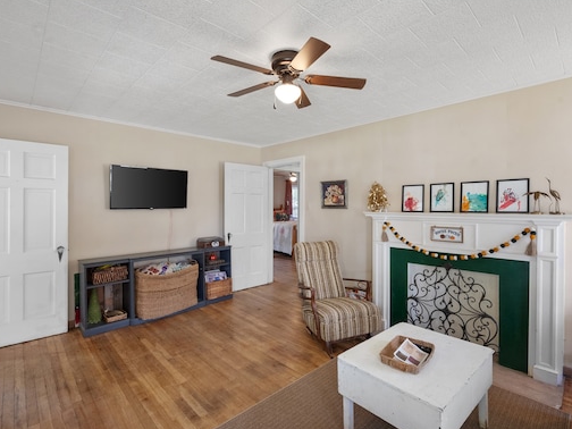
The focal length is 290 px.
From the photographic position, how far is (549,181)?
2448 millimetres

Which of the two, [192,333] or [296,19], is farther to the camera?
[192,333]

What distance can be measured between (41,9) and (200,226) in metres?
3.23

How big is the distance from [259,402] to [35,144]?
3338mm

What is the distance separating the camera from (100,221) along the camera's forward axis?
369 centimetres

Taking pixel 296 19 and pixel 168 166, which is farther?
pixel 168 166

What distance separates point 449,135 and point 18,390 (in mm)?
4388

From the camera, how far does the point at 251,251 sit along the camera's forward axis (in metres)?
4.98

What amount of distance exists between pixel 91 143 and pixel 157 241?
146 cm

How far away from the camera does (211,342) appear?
309cm

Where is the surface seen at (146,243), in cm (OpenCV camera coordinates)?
(-190, 39, 407)

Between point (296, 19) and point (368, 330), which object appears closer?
point (296, 19)

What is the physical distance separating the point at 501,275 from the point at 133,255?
4.03 meters

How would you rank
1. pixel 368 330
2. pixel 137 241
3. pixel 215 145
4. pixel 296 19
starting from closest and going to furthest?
pixel 296 19 < pixel 368 330 < pixel 137 241 < pixel 215 145

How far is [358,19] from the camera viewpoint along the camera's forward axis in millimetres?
1688

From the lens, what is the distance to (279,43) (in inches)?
76.1

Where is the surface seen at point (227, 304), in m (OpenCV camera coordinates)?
(-0.83, 1.28, 4.21)

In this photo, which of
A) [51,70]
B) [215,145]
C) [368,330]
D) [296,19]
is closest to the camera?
[296,19]

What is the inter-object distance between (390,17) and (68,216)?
375 cm

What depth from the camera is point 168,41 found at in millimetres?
1942

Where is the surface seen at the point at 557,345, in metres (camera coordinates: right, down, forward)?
(2.17, 1.05, 2.32)

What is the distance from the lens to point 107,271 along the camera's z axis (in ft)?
11.3

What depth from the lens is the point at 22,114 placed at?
319cm
